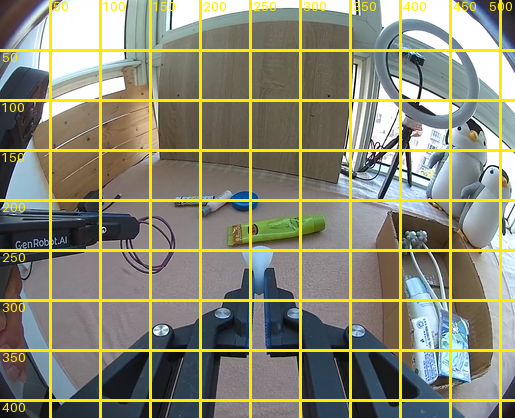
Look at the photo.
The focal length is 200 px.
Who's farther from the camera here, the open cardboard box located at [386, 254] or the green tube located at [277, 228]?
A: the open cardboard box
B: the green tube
B

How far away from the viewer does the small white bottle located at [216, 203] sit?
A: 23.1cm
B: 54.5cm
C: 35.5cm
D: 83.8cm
C

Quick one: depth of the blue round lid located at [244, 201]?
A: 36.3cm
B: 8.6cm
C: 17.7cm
A

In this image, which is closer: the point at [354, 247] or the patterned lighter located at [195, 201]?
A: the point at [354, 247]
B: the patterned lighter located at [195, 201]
A

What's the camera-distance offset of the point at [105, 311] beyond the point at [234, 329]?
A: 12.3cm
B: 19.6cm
A

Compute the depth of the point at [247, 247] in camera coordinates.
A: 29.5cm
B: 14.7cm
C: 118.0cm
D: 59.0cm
A

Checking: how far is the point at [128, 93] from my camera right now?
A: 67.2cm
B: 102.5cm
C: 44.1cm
C

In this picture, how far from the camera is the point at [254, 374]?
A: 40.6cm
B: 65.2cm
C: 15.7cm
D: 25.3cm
C

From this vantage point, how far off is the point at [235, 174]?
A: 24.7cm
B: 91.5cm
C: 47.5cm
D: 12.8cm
C

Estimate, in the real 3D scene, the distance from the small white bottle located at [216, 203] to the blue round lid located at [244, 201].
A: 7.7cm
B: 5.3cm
B

